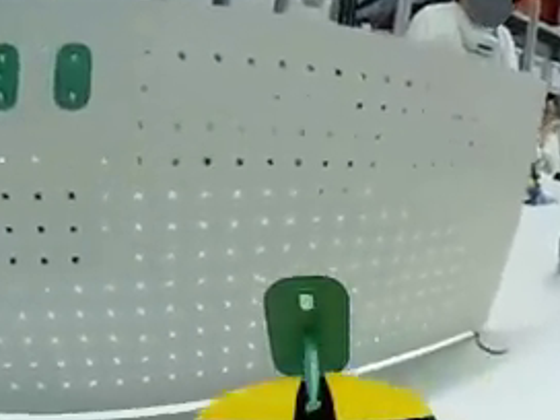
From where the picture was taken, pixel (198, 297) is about 365 millimeters away.
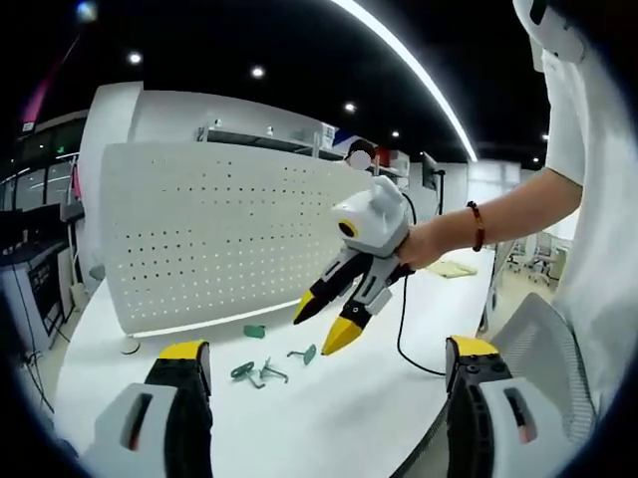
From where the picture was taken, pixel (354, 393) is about 247 millimeters away.
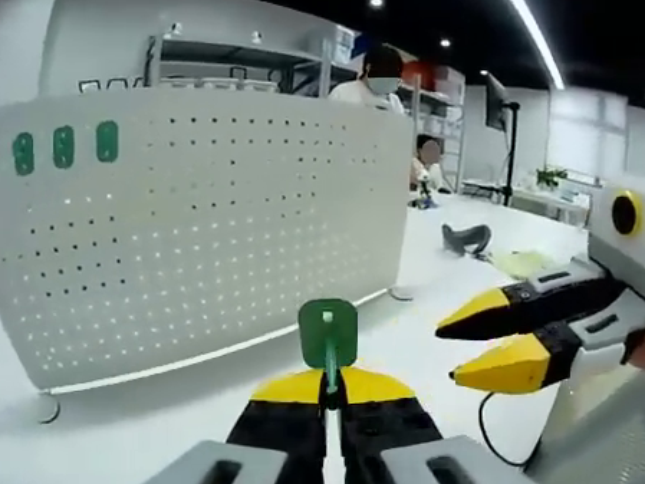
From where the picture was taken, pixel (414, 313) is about 567 millimeters away.
